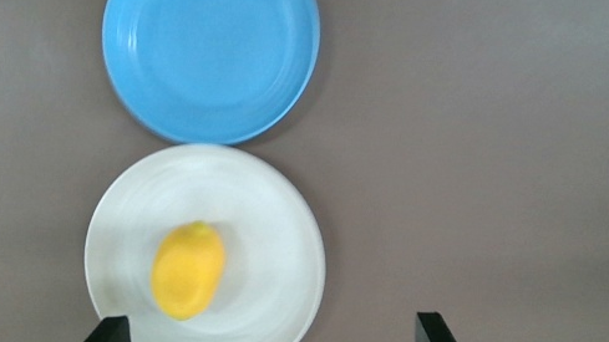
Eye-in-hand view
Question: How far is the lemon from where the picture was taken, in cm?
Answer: 41.0 centimeters.

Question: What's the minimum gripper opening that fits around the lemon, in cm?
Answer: 6.0 centimeters.

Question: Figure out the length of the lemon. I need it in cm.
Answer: 8.5 centimeters.

